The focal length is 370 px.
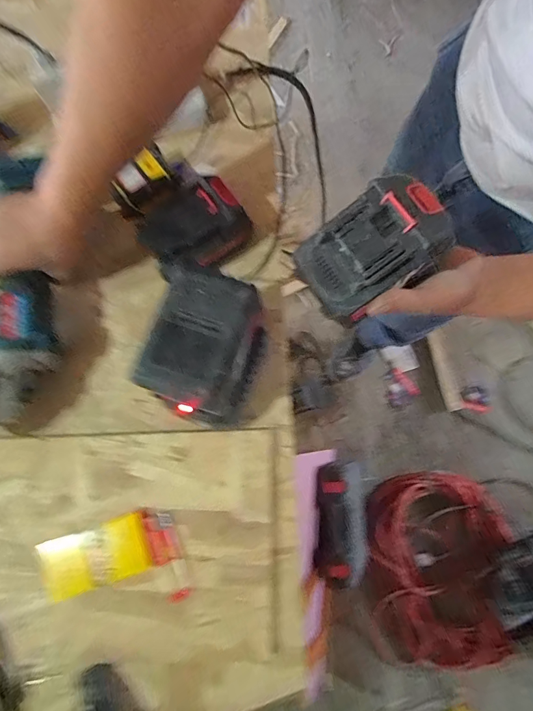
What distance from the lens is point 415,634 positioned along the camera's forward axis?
3.541 ft

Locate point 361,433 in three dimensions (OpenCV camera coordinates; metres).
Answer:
(0.306, 0.252, 1.180)

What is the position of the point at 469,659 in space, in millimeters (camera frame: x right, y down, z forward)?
(593, 889, 1071)

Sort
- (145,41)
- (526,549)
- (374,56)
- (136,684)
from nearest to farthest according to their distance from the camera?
(145,41) → (136,684) → (526,549) → (374,56)

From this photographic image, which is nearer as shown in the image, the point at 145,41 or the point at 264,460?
the point at 145,41

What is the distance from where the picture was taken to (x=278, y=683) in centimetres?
35.9

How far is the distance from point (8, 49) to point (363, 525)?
124.2 centimetres

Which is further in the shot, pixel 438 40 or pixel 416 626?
pixel 438 40

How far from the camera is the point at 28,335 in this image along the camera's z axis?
0.377 metres

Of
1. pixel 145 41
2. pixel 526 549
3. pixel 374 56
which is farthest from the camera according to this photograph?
pixel 374 56

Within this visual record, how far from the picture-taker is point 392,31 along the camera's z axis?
163.1 cm

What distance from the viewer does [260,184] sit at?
0.476 metres

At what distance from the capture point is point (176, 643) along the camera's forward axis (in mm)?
360

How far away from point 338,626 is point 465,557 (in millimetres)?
429

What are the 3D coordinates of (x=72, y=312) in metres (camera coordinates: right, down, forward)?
(-0.234, -0.051, 0.442)

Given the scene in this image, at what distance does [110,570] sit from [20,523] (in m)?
0.116

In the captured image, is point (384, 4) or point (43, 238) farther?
point (384, 4)

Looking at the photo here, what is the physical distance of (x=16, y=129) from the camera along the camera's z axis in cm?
51.0

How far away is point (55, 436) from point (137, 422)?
9.4 cm

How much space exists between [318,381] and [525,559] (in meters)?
0.776

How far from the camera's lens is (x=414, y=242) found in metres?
0.264

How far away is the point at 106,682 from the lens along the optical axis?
355 millimetres

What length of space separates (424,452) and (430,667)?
2.066 ft
